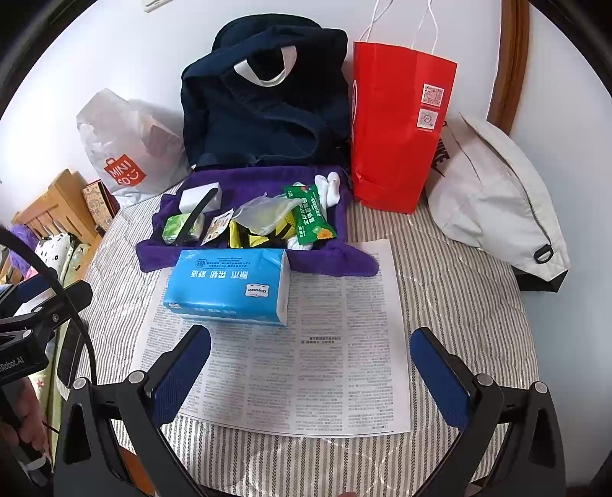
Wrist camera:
the point at (340,213) range from camera (centimeters): 35.0
sensor-to-striped bed at (478,306) distance (centimeters): 28.1
the point at (366,171) distance from viewpoint (centimeters): 33.9
nearest pick (the point at (351,150), the printed sheet at (325,363)): printed sheet at (325,363)
the point at (450,326) depth (centimeters): 27.0
the point at (284,292) observed depth (centimeters): 28.6
depth at the point at (366,349) (centimeters): 26.4
the point at (227,340) depth estimate (centimeters): 28.1
